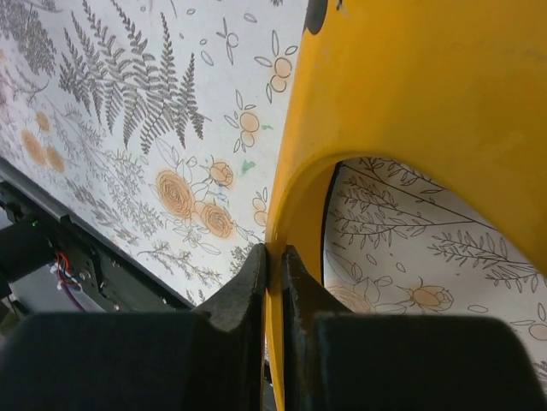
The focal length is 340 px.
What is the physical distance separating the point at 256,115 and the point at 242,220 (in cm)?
7.4

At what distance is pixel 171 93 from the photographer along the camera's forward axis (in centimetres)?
20.7

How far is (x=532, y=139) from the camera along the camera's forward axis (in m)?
0.076

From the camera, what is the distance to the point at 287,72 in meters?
0.159

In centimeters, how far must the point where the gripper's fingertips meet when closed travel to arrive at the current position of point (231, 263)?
10.9

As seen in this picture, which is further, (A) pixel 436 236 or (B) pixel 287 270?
(A) pixel 436 236

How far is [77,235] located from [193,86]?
11.15 inches

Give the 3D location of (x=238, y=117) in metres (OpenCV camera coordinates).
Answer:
(-0.021, -0.051, 0.187)

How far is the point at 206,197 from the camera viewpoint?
23.3 centimetres

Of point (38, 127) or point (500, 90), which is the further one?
point (38, 127)

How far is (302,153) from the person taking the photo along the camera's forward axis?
116mm

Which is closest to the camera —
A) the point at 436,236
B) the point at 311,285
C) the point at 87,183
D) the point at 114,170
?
the point at 311,285

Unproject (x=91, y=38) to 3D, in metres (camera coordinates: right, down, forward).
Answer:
(-0.125, -0.116, 0.224)

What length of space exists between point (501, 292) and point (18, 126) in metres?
0.441

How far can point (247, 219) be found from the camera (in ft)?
0.723

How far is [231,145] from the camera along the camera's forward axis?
19.9cm

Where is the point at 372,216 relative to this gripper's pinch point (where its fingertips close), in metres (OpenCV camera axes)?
(0.050, -0.016, 0.020)

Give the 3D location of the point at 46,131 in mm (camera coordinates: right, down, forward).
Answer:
(-222, -75, 319)

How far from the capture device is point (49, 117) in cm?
30.3

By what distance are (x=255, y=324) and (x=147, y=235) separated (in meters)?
0.239

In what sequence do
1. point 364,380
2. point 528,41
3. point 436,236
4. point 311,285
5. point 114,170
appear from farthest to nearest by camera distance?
point 114,170, point 436,236, point 311,285, point 528,41, point 364,380

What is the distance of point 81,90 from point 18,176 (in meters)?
0.241

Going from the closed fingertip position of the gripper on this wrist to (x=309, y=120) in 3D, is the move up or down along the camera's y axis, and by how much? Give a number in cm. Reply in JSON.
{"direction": "up", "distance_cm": 4.9}

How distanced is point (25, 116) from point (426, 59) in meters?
0.381

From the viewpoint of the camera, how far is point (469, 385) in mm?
29

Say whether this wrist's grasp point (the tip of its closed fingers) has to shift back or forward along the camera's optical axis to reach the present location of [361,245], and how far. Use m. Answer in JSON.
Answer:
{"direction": "forward", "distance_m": 0.032}

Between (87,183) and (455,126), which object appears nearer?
(455,126)
